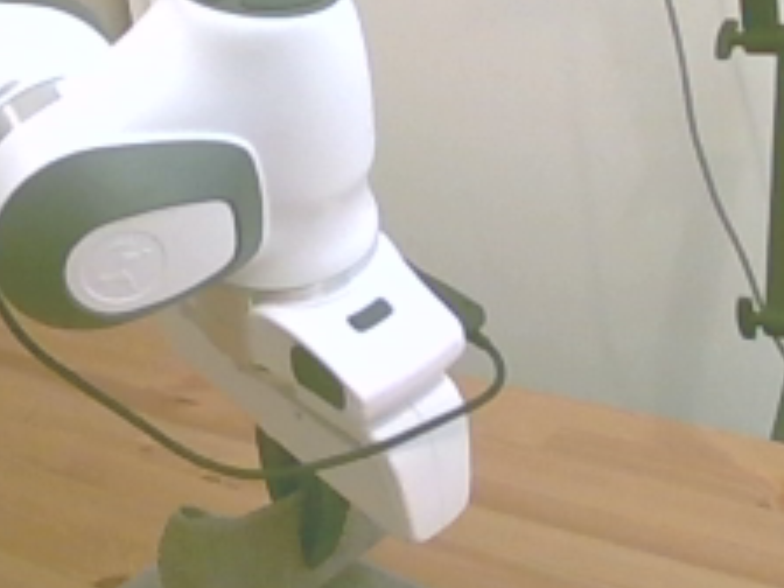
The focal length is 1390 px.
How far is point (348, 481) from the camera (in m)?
0.641
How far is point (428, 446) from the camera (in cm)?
59.2
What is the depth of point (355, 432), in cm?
62.2
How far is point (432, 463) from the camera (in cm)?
59.5
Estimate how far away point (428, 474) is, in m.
0.595
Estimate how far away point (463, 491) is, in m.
0.615
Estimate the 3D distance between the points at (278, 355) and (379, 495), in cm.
8.3
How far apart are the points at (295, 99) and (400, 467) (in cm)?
16.7
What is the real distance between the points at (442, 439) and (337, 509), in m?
0.135
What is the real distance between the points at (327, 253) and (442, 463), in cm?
10.5
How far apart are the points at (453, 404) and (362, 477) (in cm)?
6.1
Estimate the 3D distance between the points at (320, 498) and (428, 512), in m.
0.098
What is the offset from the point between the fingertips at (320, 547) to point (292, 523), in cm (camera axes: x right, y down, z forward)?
-1.6, -1.7, -1.3
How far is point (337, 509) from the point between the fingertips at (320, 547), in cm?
4.3
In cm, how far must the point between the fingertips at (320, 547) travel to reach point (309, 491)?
6.3
